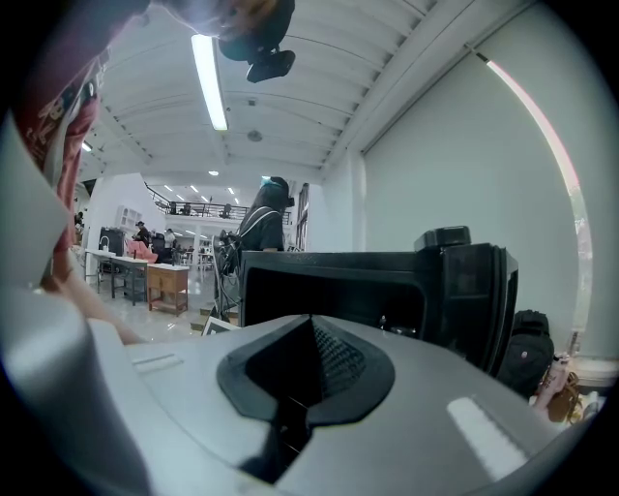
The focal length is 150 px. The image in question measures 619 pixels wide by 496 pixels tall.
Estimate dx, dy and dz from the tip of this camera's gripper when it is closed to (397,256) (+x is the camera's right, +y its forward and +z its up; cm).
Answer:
(9.8, 3.3, 4.0)

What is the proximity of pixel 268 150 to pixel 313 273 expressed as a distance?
9.589 feet

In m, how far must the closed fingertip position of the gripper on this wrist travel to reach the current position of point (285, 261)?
0.140

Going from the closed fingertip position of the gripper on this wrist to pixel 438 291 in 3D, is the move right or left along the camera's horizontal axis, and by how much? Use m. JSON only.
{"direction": "right", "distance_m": 0.119}

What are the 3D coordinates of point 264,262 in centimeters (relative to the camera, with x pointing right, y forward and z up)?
(-9.1, 27.4, -3.6)

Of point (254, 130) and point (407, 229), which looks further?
point (254, 130)

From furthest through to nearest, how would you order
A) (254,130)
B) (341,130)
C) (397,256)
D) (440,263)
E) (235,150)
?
(235,150) > (341,130) > (254,130) > (397,256) > (440,263)

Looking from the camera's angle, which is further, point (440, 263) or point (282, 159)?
point (282, 159)

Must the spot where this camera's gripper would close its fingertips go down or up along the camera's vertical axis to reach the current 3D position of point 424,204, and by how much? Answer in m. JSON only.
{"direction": "up", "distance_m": 0.371}

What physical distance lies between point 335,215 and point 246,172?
1.986 m

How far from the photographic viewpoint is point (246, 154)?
2.455 m

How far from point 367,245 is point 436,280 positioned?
66.46 inches

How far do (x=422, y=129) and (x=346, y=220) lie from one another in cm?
129.5

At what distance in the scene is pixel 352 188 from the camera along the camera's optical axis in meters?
1.746

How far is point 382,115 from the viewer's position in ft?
4.127

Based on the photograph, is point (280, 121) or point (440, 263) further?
point (280, 121)

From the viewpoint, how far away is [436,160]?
85.7 centimetres

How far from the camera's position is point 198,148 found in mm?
2048

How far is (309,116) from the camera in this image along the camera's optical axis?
165.4 cm

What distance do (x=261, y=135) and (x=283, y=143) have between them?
737 mm

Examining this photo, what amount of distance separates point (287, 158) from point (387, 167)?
6.422 feet

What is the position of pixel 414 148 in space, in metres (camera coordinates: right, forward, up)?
(0.972, 1.056, 0.892)

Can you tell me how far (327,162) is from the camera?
255.2cm

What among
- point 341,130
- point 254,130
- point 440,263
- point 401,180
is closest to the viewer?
point 440,263

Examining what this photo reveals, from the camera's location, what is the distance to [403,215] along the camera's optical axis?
120.5 centimetres

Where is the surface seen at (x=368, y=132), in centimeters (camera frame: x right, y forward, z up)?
(74.6, 153.7, 143.4)

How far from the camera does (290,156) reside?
2554mm
